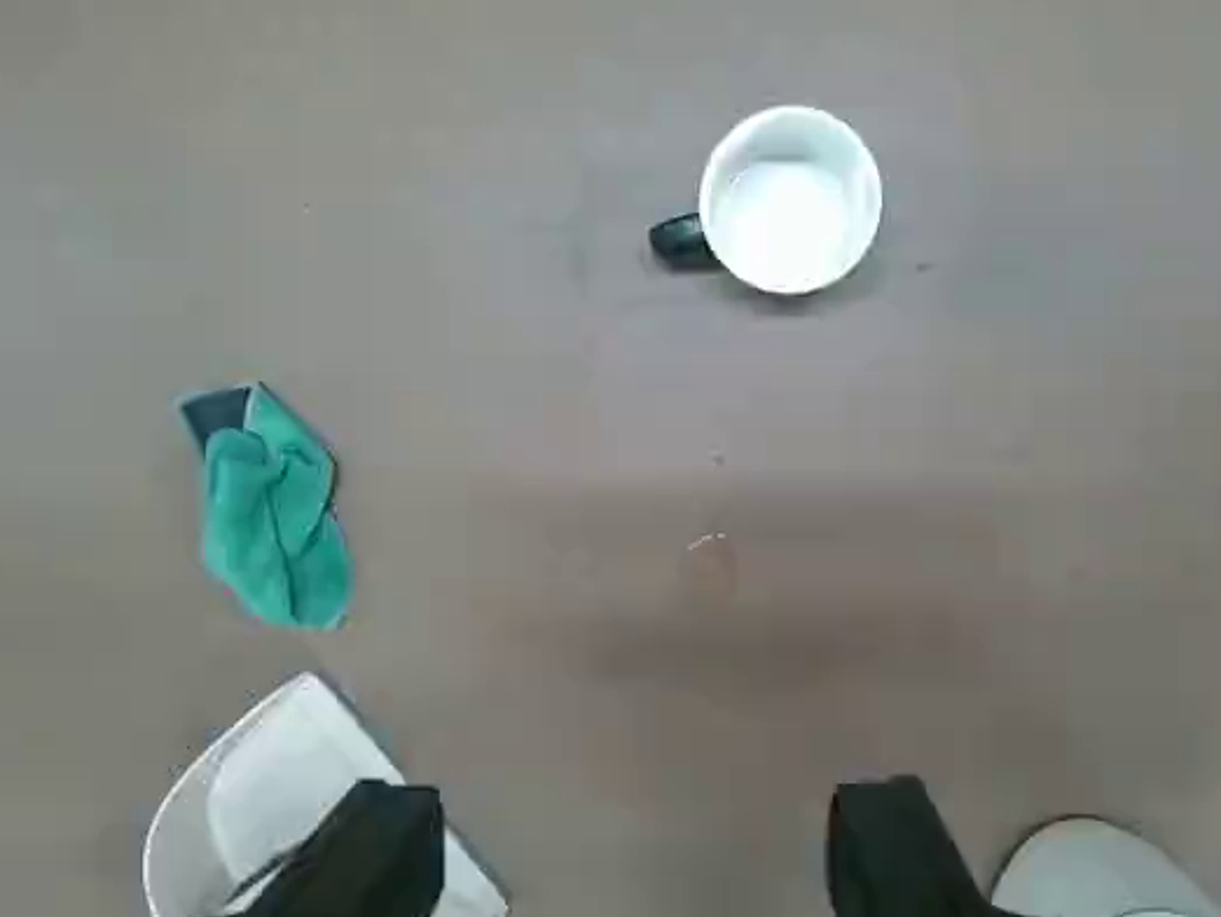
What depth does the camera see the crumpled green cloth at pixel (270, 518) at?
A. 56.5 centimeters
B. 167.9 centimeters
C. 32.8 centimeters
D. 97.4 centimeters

A. 56.5 centimeters

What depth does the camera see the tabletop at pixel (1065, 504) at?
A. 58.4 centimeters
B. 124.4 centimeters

A. 58.4 centimeters

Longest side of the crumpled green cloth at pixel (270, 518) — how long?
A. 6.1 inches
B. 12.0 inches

A. 6.1 inches

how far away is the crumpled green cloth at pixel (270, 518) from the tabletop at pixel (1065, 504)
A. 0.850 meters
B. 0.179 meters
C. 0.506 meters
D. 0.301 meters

C. 0.506 meters

